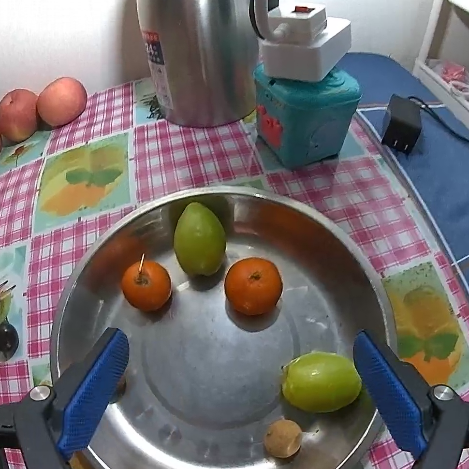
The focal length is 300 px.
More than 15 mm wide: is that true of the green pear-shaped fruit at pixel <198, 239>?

yep

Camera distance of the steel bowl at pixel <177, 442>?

roughly 170 mm

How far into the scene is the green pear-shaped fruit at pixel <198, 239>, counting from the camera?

roughly 205 mm

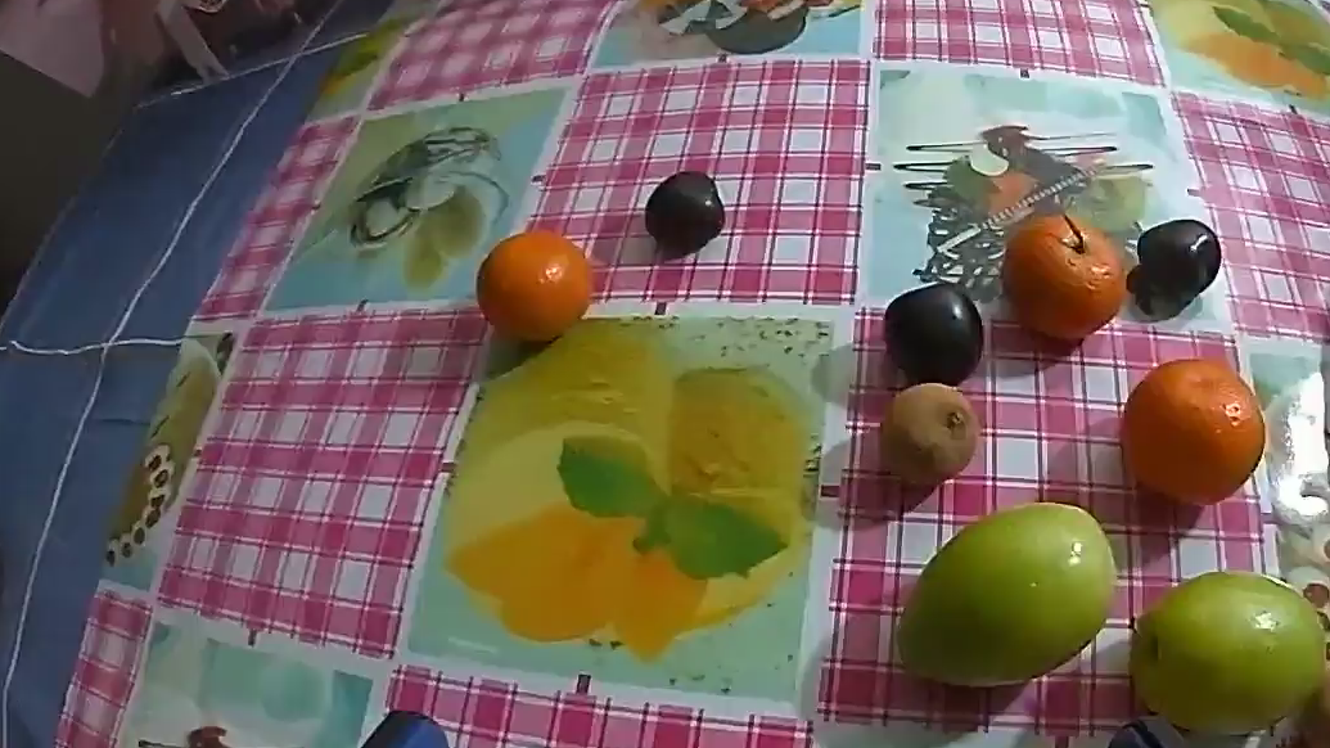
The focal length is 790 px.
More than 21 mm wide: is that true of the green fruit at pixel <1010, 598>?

yep

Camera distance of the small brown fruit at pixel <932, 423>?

roughly 195 mm

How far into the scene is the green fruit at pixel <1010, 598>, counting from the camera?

roughly 164 mm

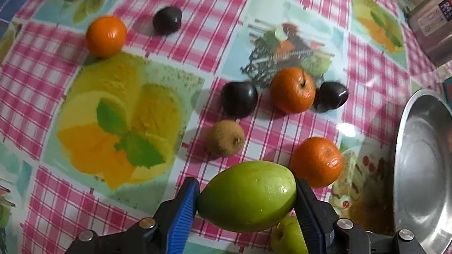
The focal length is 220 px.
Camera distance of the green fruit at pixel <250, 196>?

roughly 98 mm

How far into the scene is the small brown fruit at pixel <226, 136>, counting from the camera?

roughly 143 mm

